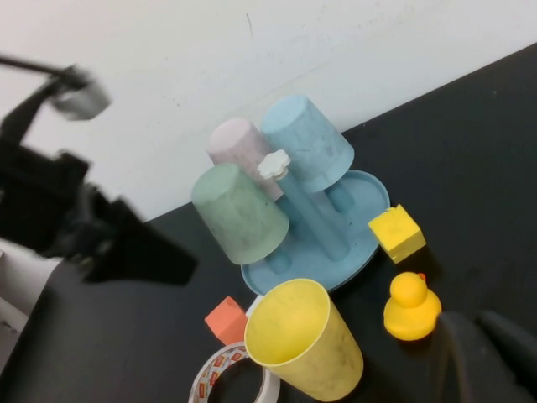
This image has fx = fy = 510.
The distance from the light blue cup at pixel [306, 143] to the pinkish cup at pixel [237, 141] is 2.3 inches.
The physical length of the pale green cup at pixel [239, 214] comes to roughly 3.4 inches.
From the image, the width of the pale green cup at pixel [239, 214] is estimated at 2.1 inches.
